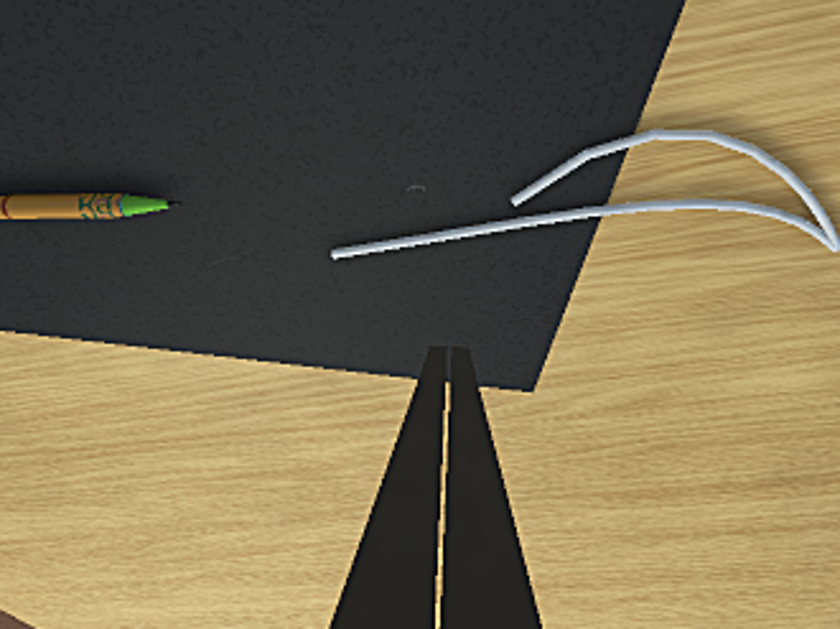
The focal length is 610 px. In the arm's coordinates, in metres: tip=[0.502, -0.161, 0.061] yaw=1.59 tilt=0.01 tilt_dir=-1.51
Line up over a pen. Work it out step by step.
Pen: pixel (42, 207)
Where the gripper would land: (462, 112)
Offset right in the image ≈ -0.160 m
Offset up in the image ≈ -0.044 m
Image right, in the arm's axes = (cos(yaw), sin(yaw)) = (cos(1.59), sin(1.59)) = (-0.019, 1.000)
Image up, in the arm's axes = (-sin(yaw), cos(yaw)) = (-1.000, -0.019)
Move = offset right × image right + offset up × image up = -0.160 × (-0.019, 1.000) + (-0.044) × (-1.000, -0.019) = (0.047, -0.159) m
Target = tip + move = (0.502, -0.161) + (0.047, -0.159) = (0.549, -0.320) m
Length of the move = √(0.047² + (-0.159)²) = 0.166 m
Lined up before the move (within 0.02 m)? 0.166 ≥ 0.02, so no
